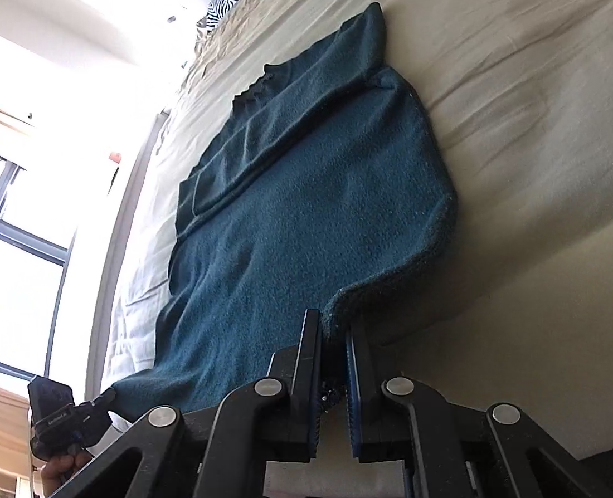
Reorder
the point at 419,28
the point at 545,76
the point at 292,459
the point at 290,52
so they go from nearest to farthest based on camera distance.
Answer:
the point at 292,459, the point at 545,76, the point at 419,28, the point at 290,52

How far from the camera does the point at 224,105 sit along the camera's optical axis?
0.77 metres

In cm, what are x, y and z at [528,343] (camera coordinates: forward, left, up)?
(16.3, -12.5, -5.6)

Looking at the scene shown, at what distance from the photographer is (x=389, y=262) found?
26.1cm

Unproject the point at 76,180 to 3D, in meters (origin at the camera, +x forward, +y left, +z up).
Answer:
(2.432, 1.967, 0.550)

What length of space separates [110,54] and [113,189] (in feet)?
3.37

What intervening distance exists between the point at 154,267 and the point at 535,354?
761mm

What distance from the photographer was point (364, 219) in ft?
0.97

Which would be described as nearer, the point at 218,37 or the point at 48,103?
the point at 218,37

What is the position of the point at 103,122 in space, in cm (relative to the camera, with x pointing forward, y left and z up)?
(219.3, 156.8, 93.1)

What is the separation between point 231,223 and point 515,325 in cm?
40.5

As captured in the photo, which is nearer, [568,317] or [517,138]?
[568,317]

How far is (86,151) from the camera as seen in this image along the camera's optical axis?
2.41 metres

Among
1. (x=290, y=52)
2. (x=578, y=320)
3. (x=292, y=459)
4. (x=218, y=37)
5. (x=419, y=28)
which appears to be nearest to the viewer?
(x=292, y=459)

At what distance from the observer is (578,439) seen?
0.12m

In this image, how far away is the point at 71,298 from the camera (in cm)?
216.1

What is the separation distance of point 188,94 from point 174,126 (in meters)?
0.17

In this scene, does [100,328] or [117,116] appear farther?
[117,116]

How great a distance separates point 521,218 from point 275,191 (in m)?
0.30

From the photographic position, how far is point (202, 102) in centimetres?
95.3

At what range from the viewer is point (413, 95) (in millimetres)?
289

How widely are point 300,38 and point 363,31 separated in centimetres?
23.7

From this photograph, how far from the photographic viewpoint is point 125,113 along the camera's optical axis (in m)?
2.15
